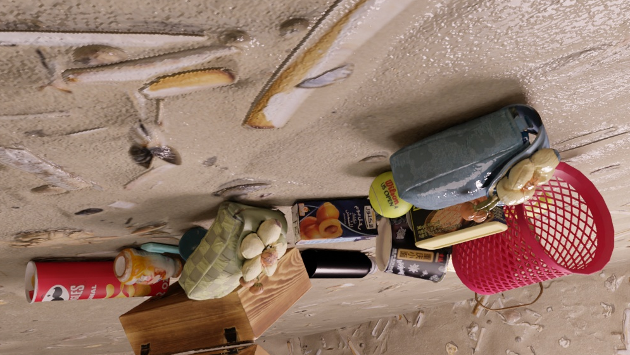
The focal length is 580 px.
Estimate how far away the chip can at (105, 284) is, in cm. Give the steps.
Opposite edges: (25, 288), (169, 280)
Physical size parallel to the image plane: about 25.4 cm
Size in pixels = sqrt((169 - 25)^2 + (288 - 280)^2) = 144 px
Depth = focal length * physical size / size in pixels = 580 * 25.4 / 144 = 102.3 cm
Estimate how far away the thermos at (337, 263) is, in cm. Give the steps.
Opposite edges: (303, 263), (374, 263)
Physical size parallel to the image plane: about 15.8 cm
Size in pixels = 374 - 303 = 71 px
Depth = focal length * physical size / size in pixels = 580 * 15.8 / 71 = 129.1 cm
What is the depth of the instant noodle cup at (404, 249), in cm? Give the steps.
Opposite edges: (375, 249), (451, 249)
Physical size parallel to the image plane: about 13.7 cm
Size in pixels = 451 - 375 = 76 px
Depth = focal length * physical size / size in pixels = 580 * 13.7 / 76 = 104.6 cm
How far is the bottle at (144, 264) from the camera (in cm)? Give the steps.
Opposite edges: (113, 262), (179, 276)
Physical size parallel to the image plane: about 11.5 cm
Size in pixels = sqrt((179 - 113)^2 + (276 - 262)^2) = 67 px
Depth = focal length * physical size / size in pixels = 580 * 11.5 / 67 = 99.6 cm
